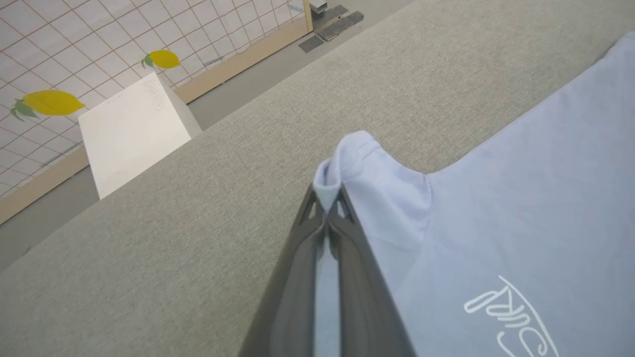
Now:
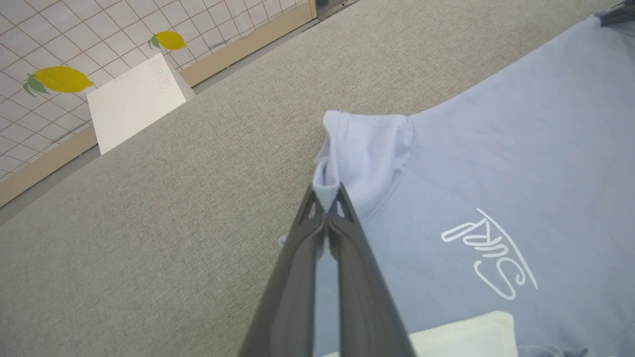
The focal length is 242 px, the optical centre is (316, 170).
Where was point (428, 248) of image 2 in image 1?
[451, 320]
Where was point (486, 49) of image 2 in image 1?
[500, 94]
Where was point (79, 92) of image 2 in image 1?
[69, 115]
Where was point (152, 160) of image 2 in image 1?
[155, 216]
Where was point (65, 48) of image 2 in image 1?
[54, 71]
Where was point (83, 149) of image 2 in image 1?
[75, 171]
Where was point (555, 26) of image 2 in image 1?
[567, 67]
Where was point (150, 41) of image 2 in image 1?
[143, 61]
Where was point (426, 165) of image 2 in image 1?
[446, 227]
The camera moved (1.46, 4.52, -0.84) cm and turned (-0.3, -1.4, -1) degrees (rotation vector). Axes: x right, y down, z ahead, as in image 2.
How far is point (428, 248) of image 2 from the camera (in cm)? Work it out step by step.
Same point in image 1: (451, 320)
Lens distortion: small
Corrected for the turn = (451, 320) rotated by (0.3, 1.4, 1) degrees = (456, 323)
Parallax in y = 323 - 248 = 75 px
Pixels from centre = 323 - 170 = 153 px
Depth = (focal length * move down - pixels from centre * move ahead) / parallax = (242 * 4.52 - 153 * (-0.84)) / 75 = (1093.84 - (-128.52)) / 75 = 1222.36 / 75 = 16.3 cm
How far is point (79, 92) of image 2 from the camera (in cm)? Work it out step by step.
Same point in image 1: (69, 115)
Lens distortion: too large to triangulate
Depth by eye ~ 54.5 cm
